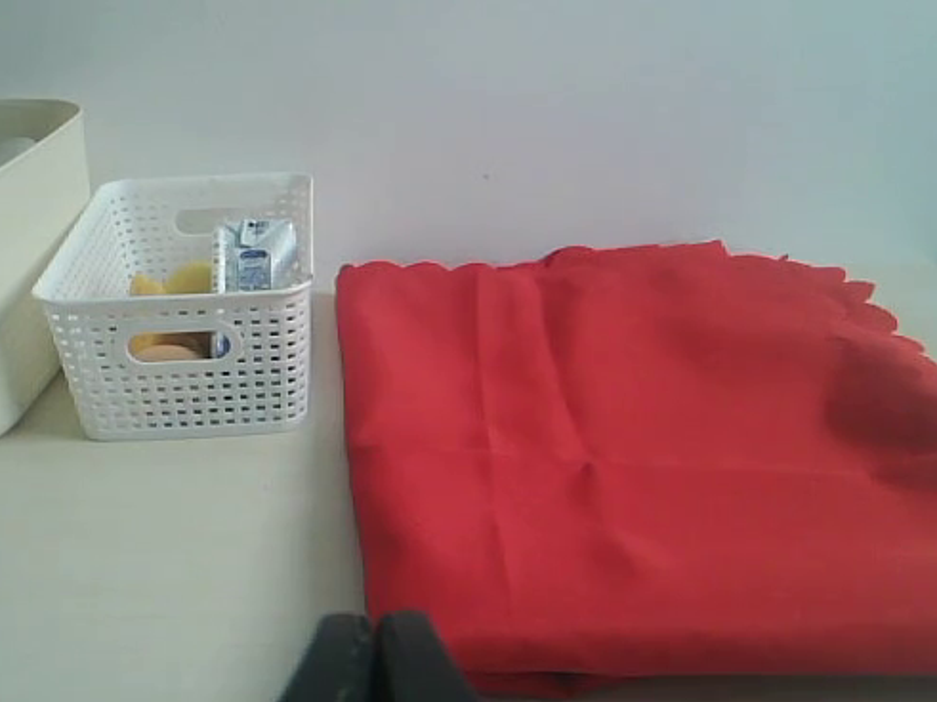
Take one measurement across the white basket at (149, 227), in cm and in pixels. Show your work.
Physical span ≈ 13.5 cm
Edges: (47, 313), (308, 303)
Span in pixels = √((308 − 47)² + (313 − 303)²) = 261 px
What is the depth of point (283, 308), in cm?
49.4
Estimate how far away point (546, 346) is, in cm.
59.5
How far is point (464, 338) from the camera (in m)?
0.604
